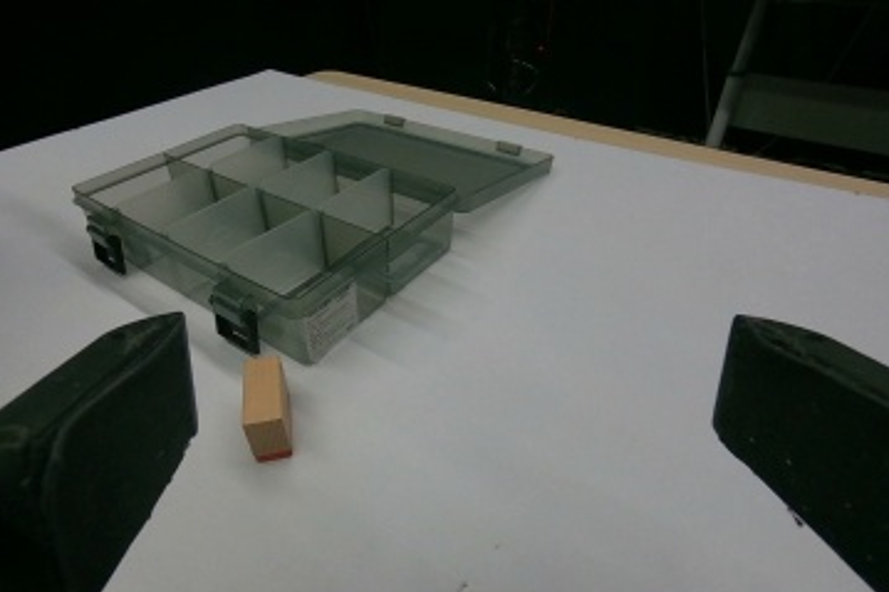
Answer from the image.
What's the grasp width for the small wooden block (centimeters)? Leave out the unit. 1.7
Need the small wooden block's length. Give it in centimeters. Leave out the unit. 4.0
Estimate the camera's range to the small wooden block. Give it in centimeters. Leave out the unit. 20.9
